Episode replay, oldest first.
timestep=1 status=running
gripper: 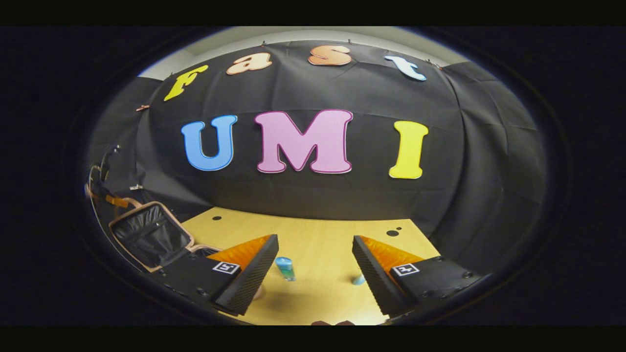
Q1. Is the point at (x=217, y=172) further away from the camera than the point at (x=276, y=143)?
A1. Yes

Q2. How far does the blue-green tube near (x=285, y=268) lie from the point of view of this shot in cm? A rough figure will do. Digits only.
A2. 28

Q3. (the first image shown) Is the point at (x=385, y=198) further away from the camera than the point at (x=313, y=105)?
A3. Yes

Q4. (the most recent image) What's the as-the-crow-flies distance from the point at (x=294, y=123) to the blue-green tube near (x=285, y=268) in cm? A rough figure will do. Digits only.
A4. 53

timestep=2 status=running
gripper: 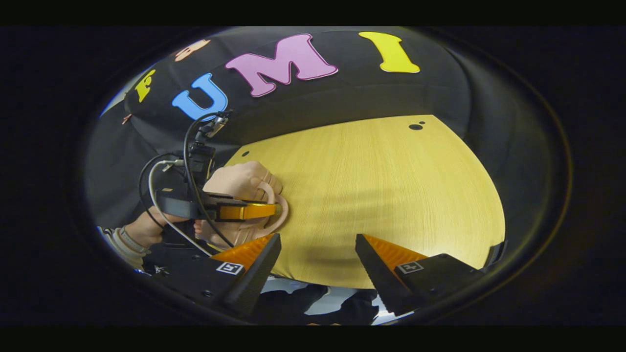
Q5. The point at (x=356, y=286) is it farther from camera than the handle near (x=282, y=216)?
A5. No

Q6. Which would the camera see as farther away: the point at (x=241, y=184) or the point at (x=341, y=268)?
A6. point at (x=241, y=184)

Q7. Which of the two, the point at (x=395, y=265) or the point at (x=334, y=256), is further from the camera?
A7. point at (x=334, y=256)

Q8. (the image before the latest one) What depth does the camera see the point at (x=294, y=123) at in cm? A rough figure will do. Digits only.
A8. 50

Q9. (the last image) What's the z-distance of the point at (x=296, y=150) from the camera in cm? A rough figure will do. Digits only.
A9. 58

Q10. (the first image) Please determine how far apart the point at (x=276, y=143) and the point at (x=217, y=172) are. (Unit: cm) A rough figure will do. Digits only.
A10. 37

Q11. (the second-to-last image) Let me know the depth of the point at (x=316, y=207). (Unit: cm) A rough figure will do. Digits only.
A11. 65

